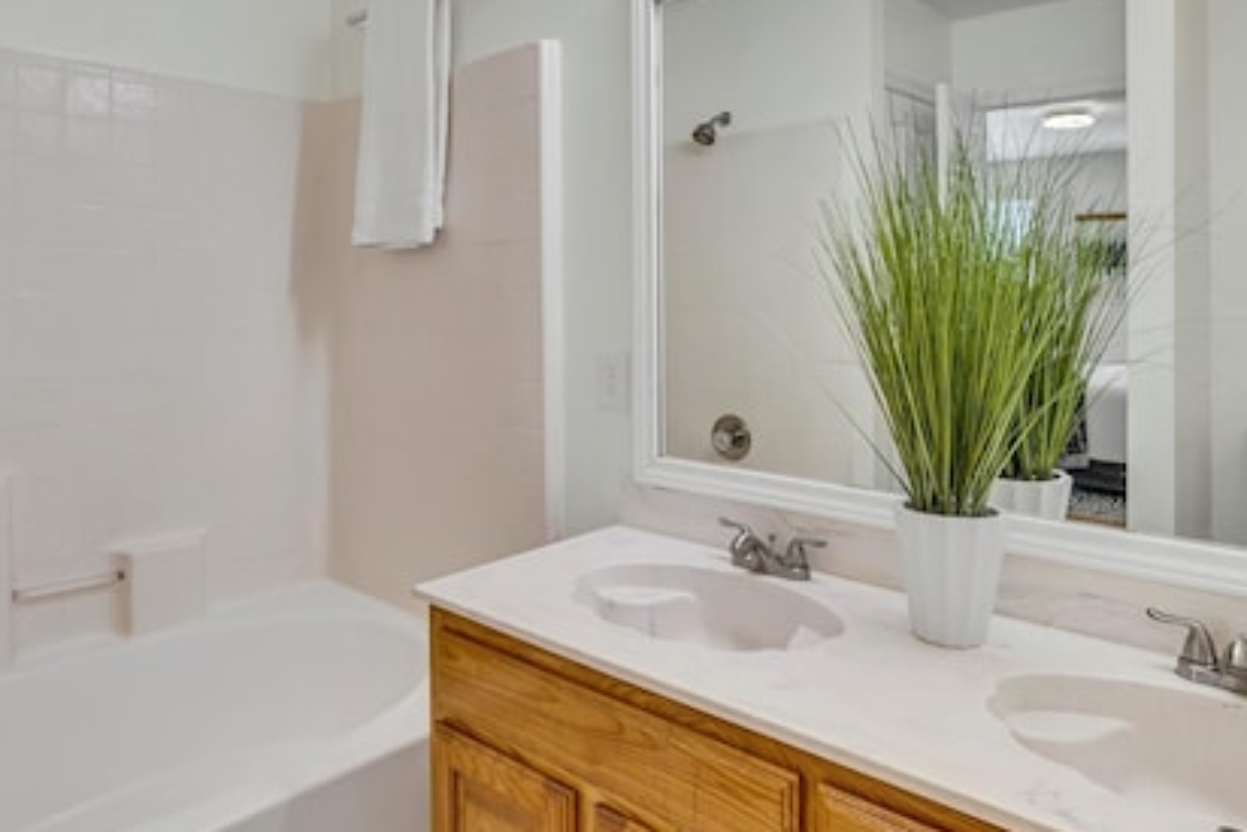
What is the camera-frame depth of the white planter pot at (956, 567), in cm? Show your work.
Edges: (951, 515), (951, 649)
Physical span across the view ≈ 17.8 cm
Apparent span = 649 - 515 = 134 px
Focal length ≈ 900 px
Depth = focal length * physical span / apparent span = 900 * 17.8 / 134 = 119.6 cm
